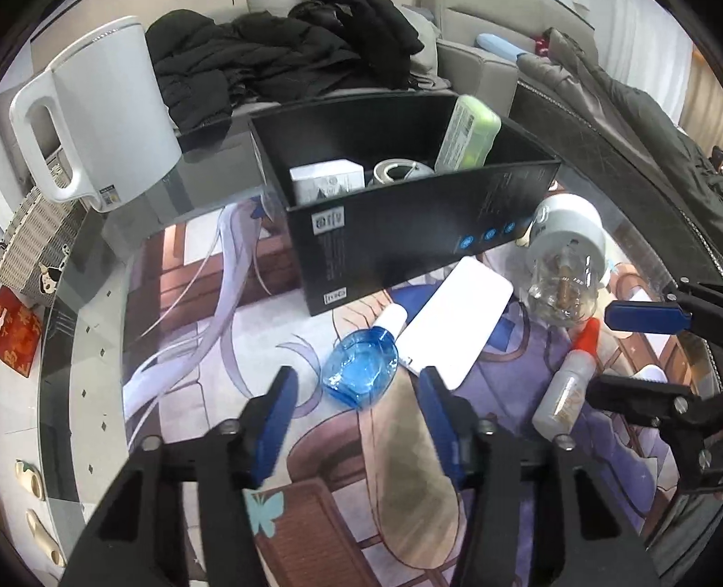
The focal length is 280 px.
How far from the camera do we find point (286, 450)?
11.0 centimetres

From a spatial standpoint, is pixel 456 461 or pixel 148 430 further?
pixel 148 430

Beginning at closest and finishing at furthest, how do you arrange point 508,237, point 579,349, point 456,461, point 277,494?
point 456,461 → point 277,494 → point 579,349 → point 508,237

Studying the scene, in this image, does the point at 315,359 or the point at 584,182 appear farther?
the point at 584,182

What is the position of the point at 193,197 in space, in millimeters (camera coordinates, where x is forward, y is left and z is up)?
(220, 158, 91)

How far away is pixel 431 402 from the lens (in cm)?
9.7

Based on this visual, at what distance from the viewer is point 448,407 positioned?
0.09 metres

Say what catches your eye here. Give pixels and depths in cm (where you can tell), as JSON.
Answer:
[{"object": "clear blue bottle", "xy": [361, 370]}, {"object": "flat white power bank", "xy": [457, 315], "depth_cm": 14.5}, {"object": "black box", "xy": [407, 223], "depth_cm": 12.3}, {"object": "white kettle", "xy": [99, 118]}, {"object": "woven basket", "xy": [35, 241]}, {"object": "green case", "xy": [469, 131], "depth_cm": 16.0}]

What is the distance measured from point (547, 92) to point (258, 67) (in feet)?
3.08

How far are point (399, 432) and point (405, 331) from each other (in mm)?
50

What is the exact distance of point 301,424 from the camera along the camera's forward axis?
118 mm

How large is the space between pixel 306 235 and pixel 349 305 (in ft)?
0.20

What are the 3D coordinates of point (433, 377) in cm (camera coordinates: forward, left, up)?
(10.6, -2.9, -3.3)

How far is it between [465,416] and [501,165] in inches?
4.51

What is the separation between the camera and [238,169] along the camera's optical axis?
0.804 feet

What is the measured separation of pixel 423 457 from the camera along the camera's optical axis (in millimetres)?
110

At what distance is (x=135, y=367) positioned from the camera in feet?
0.41

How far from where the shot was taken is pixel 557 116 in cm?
64.5
